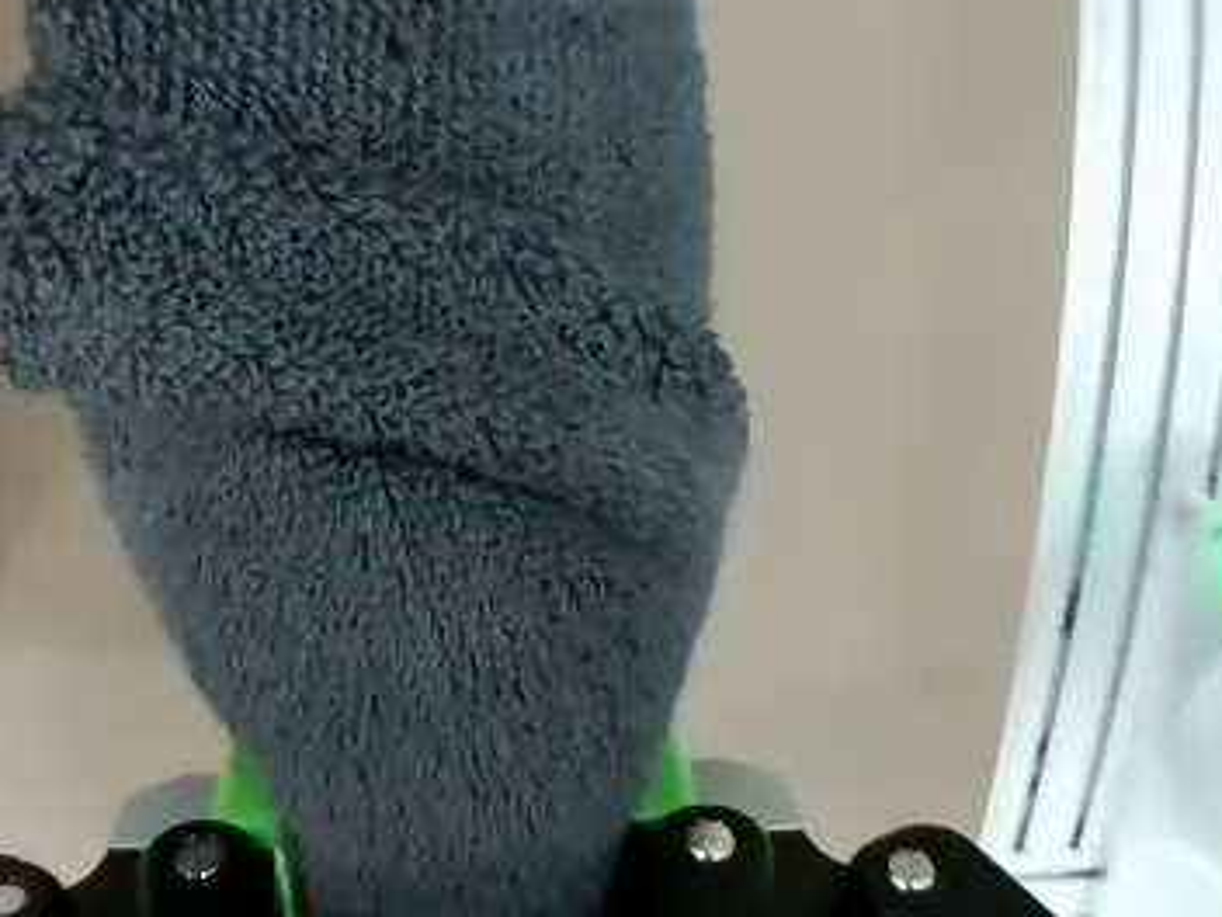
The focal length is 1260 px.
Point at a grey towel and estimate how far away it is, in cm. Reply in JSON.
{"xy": [373, 369], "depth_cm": 9.5}
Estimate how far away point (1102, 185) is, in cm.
45.4
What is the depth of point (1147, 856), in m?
0.50
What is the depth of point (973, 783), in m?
0.35
